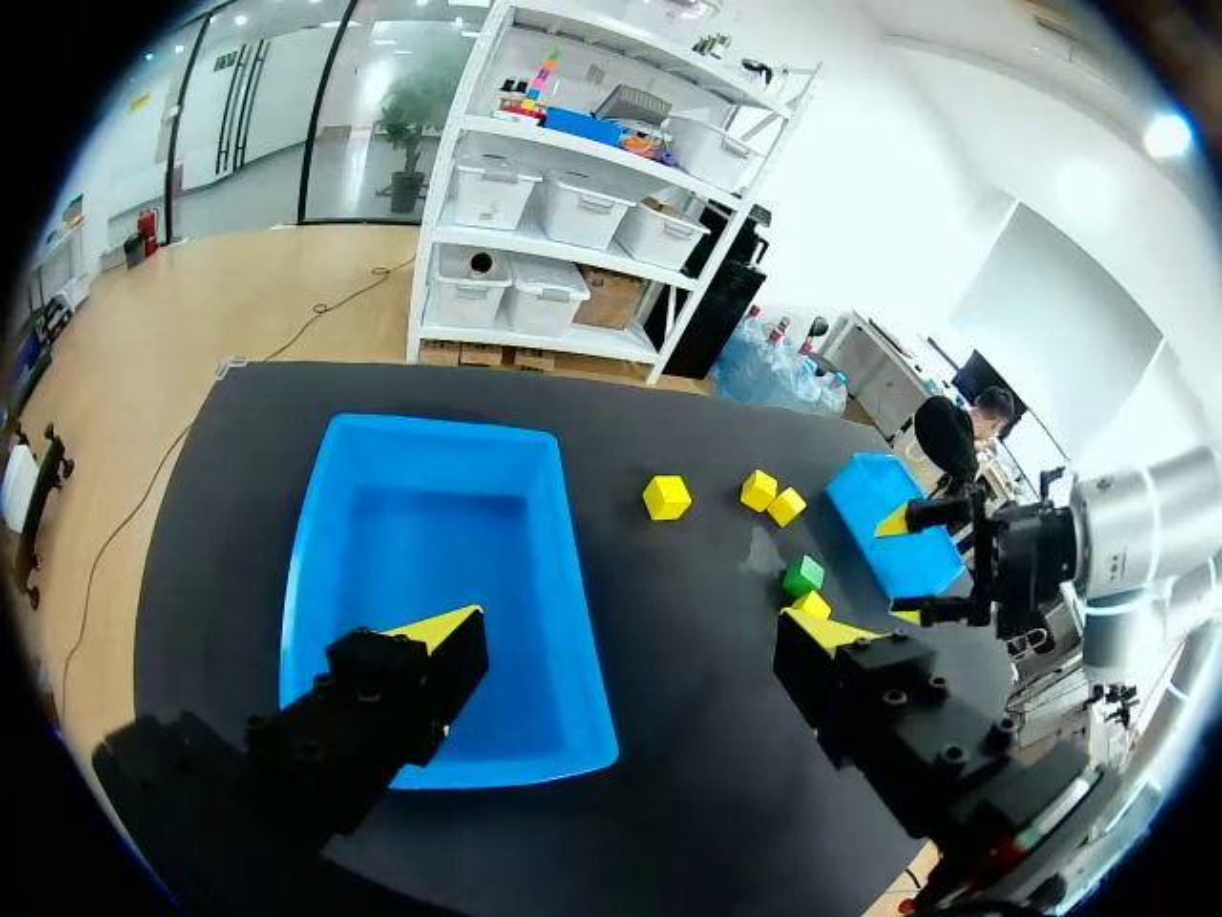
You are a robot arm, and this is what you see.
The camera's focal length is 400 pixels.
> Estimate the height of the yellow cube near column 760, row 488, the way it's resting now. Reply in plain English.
As it sits, the yellow cube near column 760, row 488 is 1 inch tall.
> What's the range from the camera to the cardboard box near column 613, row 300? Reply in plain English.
Seen from the camera, the cardboard box near column 613, row 300 lies at a depth of 64 inches.
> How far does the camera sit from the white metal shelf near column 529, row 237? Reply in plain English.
Looking through the camera, the white metal shelf near column 529, row 237 is about 47 inches away.
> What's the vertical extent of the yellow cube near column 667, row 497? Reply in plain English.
As it sits, the yellow cube near column 667, row 497 is 1 inch tall.
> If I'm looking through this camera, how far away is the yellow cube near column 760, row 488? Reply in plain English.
Looking through the camera, the yellow cube near column 760, row 488 is about 17 inches away.
